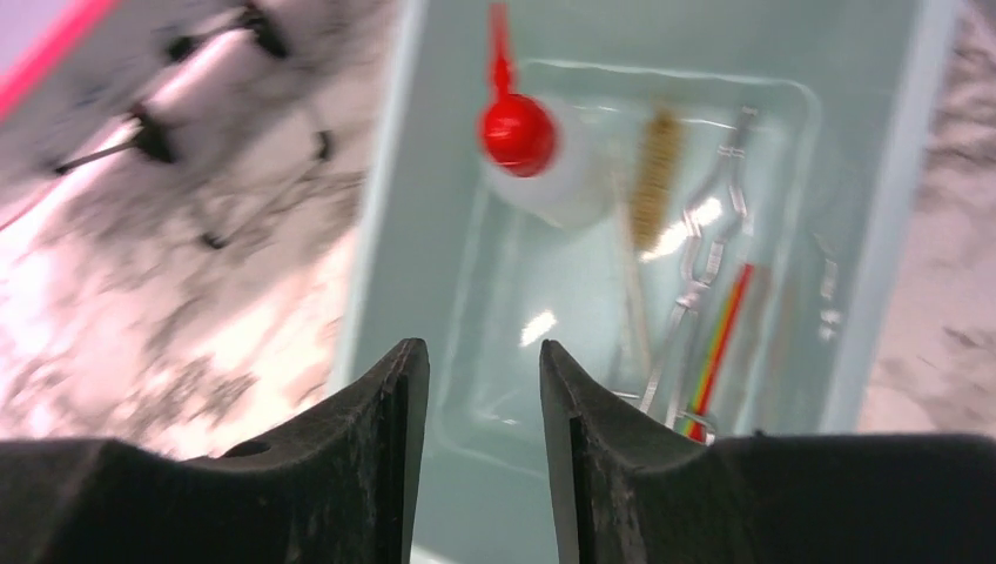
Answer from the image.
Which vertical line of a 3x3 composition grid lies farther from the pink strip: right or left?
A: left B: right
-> B
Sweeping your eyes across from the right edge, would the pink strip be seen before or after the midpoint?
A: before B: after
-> B
